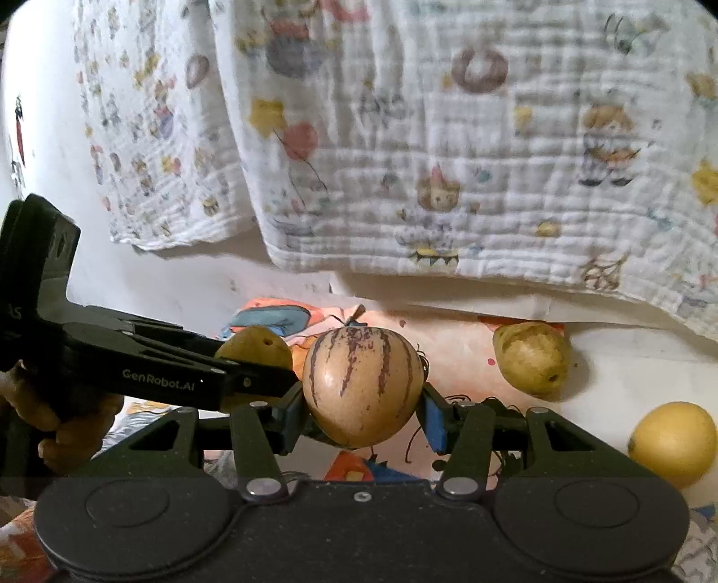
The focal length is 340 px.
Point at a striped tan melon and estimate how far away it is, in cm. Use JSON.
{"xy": [362, 381], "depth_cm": 11.3}
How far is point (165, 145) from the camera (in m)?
0.348
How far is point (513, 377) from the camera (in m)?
0.215
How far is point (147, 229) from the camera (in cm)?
47.1
